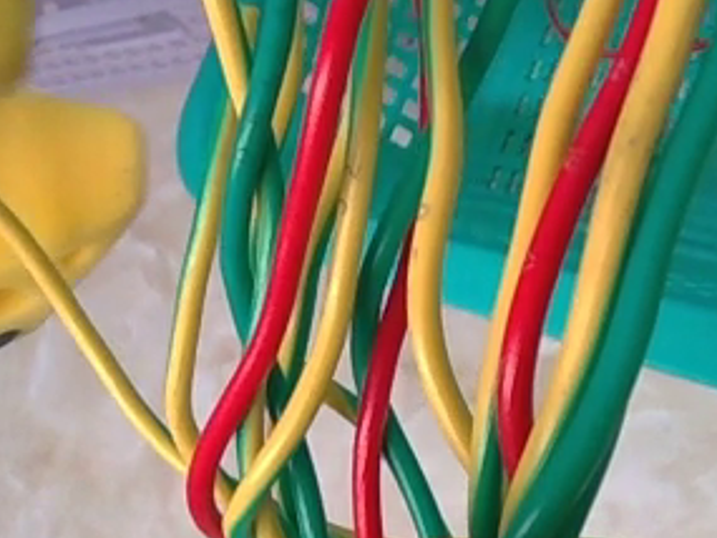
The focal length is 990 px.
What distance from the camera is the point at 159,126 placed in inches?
19.97

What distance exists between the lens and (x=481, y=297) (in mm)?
237

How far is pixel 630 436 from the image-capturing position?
0.313m

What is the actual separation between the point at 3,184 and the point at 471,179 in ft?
0.814

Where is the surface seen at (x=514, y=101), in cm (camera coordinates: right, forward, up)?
(6.0, 37.4, 6.4)

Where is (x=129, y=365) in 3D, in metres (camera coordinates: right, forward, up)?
(-0.101, 0.469, -0.043)

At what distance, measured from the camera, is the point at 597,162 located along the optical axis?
7.5cm

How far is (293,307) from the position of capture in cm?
10.6

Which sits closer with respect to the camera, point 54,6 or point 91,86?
point 91,86

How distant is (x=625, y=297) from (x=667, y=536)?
0.815ft

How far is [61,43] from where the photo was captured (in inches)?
17.94

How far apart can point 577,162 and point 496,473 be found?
2.7 centimetres

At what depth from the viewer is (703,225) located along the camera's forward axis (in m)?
0.313

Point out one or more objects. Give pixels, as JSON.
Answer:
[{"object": "cables", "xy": [632, 119]}]

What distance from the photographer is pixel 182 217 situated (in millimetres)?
479
